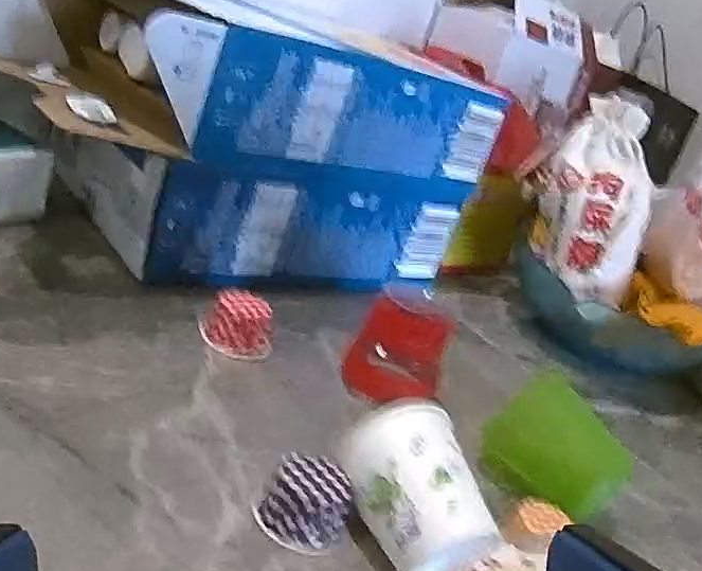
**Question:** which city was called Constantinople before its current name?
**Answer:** Istanbul was formerly called Constantinople.

**Question:** depth of the green cup at (556, 443)
(Unit: inches) Number only.
**Answer:** 18.5

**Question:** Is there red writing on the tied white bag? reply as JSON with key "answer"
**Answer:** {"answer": "yes"}

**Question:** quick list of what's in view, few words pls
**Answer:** Blue boxes, assorted cups, tied white bag, teal bowl, grey surface

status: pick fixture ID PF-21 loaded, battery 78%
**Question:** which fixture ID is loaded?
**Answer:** The loaded fixture ID is PF-21.

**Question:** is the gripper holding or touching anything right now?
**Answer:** The gripper doesn't appear to be holding anything; its two dark tips are apart at the bottom corners of the view.

